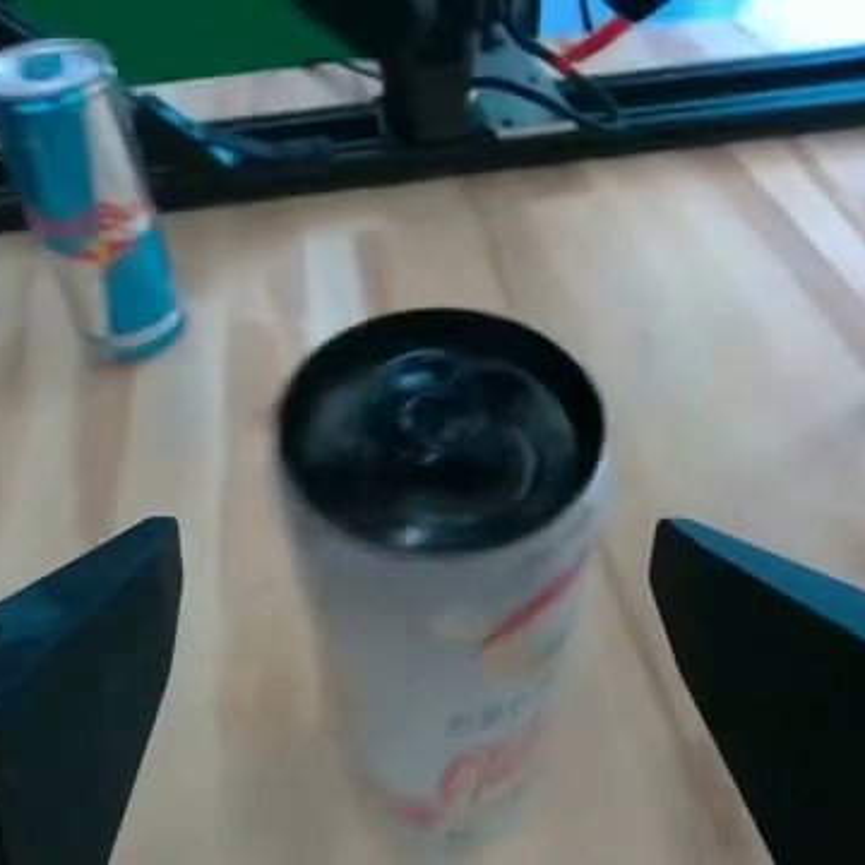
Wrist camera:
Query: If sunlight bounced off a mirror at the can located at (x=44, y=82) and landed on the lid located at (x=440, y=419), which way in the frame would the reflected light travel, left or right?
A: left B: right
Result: B: right
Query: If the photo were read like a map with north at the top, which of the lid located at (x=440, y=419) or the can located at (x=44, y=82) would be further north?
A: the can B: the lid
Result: A: the can
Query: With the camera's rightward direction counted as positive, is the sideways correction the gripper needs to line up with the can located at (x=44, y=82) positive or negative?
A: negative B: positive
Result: A: negative
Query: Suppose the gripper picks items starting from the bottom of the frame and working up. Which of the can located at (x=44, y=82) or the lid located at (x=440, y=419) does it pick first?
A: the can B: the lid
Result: B: the lid
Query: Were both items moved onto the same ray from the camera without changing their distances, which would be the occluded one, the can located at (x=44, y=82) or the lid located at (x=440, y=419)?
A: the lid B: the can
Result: B: the can
